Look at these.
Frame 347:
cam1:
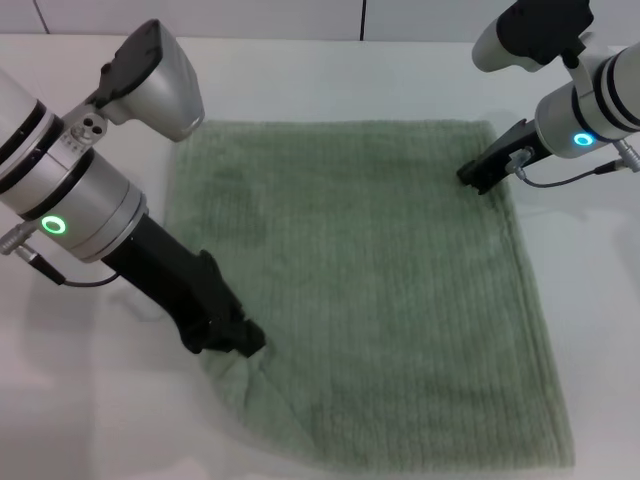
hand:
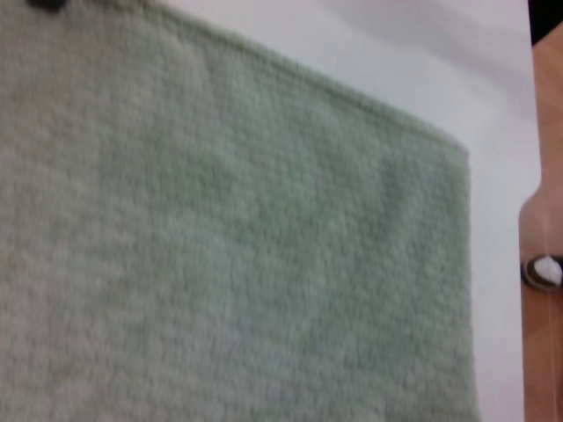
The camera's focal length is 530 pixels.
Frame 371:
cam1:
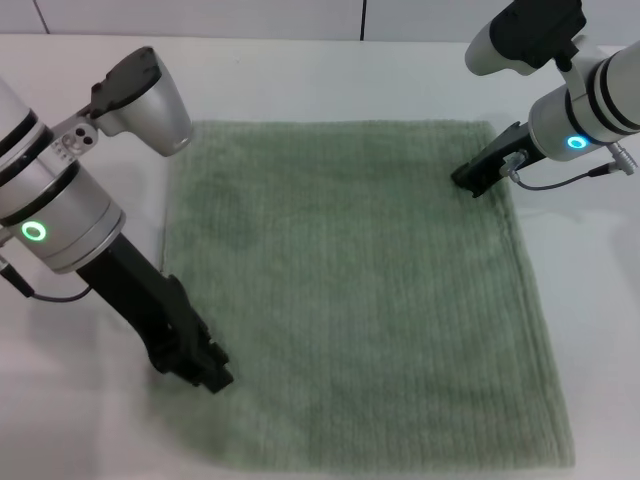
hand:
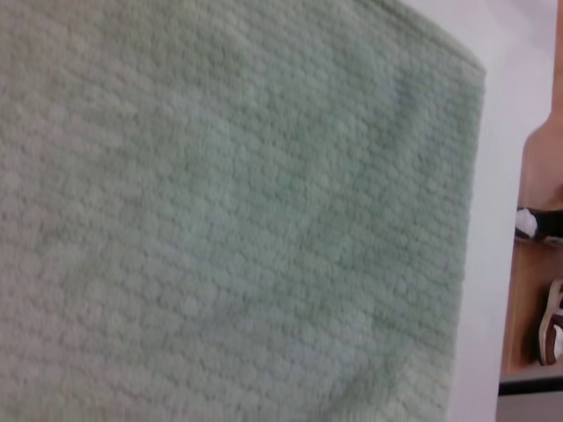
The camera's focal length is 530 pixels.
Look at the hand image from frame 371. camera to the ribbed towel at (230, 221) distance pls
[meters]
About 0.237 meters from the camera.

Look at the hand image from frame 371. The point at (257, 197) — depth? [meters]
Close to 0.247 meters.

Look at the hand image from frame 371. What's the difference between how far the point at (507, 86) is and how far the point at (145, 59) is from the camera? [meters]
Close to 0.133 meters.

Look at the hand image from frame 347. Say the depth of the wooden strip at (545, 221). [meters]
Around 1.536 meters.

